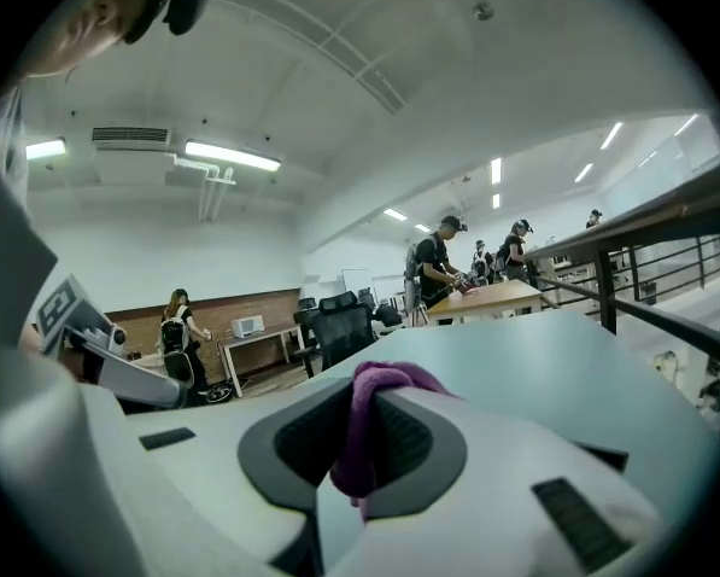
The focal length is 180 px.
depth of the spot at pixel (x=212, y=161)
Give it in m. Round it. around 1.82 meters
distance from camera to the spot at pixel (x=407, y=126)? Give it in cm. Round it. around 186 centimeters
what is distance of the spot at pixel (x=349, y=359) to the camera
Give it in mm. around 643 millimeters
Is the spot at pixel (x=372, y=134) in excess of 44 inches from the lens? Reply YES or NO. YES
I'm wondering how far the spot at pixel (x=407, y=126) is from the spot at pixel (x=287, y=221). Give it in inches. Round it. around 113 inches
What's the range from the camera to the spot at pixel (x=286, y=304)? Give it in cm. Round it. around 345 centimeters
